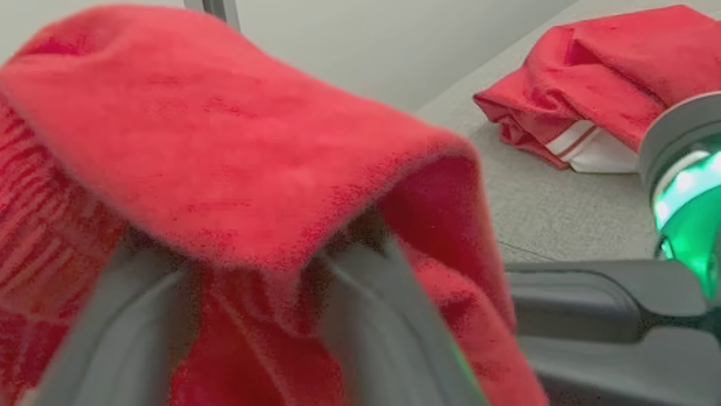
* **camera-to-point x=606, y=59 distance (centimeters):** 51.2
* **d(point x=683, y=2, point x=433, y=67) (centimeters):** 42.4
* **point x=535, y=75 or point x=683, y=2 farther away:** point x=683, y=2
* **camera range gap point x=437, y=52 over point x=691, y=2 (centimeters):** 33.6
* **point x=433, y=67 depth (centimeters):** 115.1
